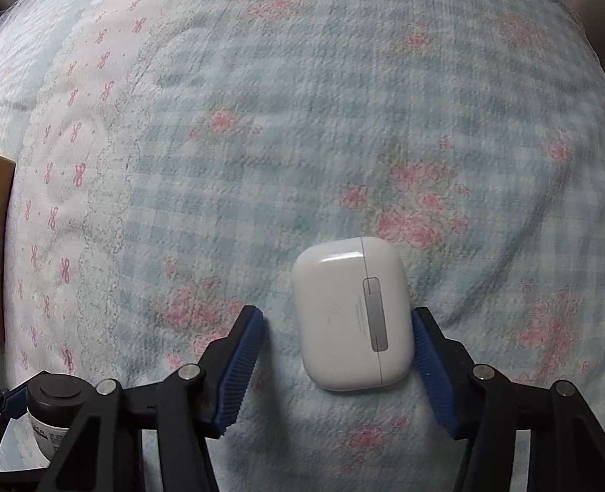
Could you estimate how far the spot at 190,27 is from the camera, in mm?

148 mm

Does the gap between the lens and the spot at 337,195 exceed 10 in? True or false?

False

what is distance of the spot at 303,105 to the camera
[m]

0.129 m

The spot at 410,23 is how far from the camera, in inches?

5.0 in

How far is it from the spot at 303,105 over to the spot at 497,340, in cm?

13.9 cm

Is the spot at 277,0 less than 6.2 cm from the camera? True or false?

False

